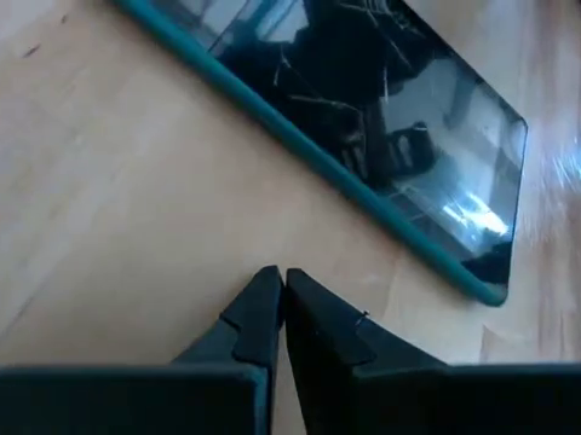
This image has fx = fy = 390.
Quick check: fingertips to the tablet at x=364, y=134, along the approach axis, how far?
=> 4.2 centimeters.
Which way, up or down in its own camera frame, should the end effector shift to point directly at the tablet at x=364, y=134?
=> Up.
